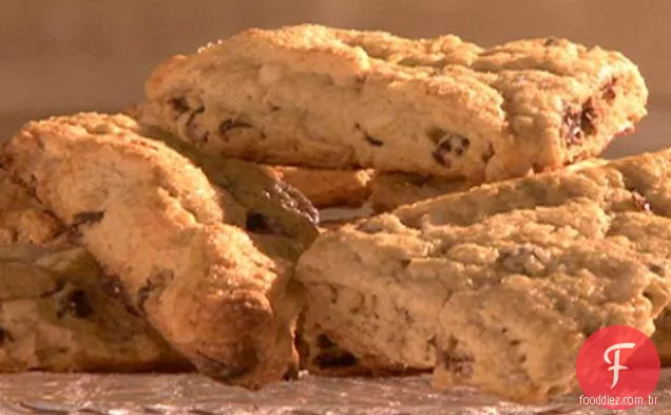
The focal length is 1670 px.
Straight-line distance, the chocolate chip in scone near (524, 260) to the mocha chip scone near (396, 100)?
5.6cm
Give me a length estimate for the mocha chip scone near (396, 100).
10.9cm
